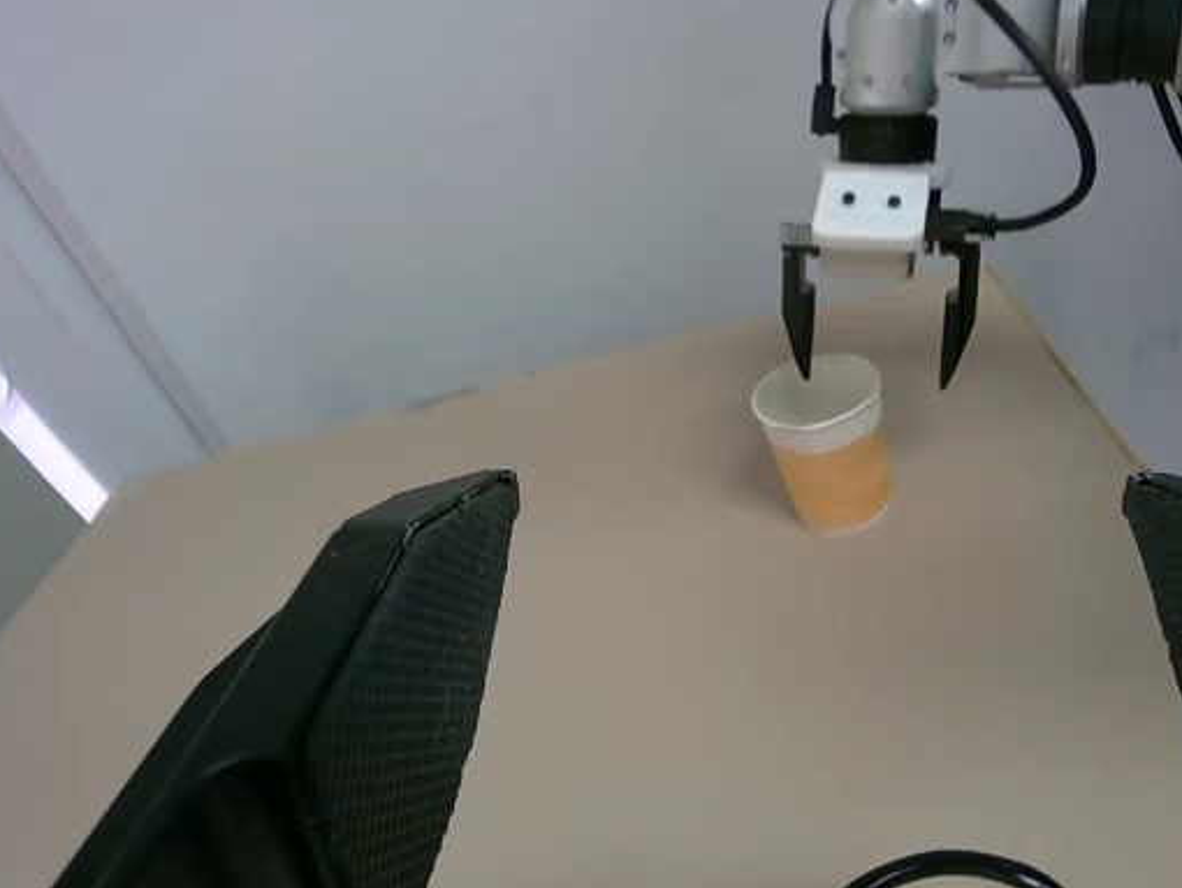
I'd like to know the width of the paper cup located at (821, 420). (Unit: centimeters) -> About 5.6 cm.
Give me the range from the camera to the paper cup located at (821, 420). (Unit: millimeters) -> About 496 mm.
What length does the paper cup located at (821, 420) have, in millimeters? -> About 91 mm.
